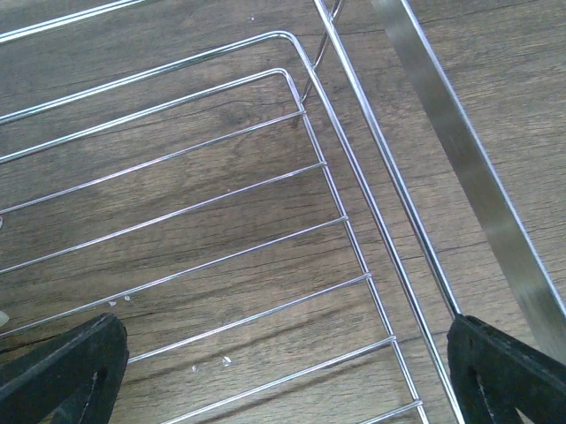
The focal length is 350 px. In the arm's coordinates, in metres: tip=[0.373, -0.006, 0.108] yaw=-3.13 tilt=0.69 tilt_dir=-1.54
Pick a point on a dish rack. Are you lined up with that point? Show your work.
Dish rack: at (297, 118)
Going straight down, the gripper lands at: (288, 319)
Gap right in the image ≈ 0.005 m
Gap up in the image ≈ 0.117 m
Image right, in the arm's axes = (cos(yaw), sin(yaw)) = (cos(-3.13), sin(-3.13)) = (-1.000, -0.012)
Image up, in the arm's axes = (-sin(yaw), cos(yaw)) = (0.012, -1.000)
Move = gap right × image right + gap up × image up = 0.005 × (-1.000, -0.012) + 0.117 × (0.012, -1.000) = (-0.004, -0.117) m
New position = tip + move = (0.373, -0.006) + (-0.004, -0.117) = (0.369, -0.123) m
Length of the move = √((-0.004)² + (-0.117)²) = 0.117 m
Lined up (within 0.02 m)? 0.117 ≥ 0.02, so no
